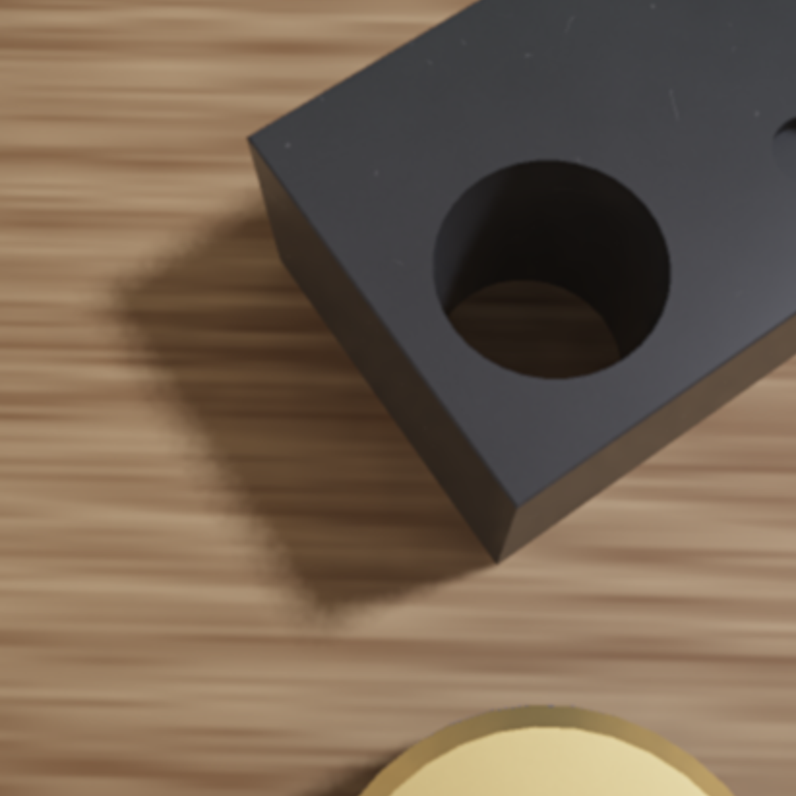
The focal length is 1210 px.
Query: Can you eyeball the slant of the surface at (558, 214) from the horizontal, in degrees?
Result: About 90°
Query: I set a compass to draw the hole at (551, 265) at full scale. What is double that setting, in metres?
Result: About 0.042 m
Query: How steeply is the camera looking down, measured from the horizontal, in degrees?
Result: About 73°
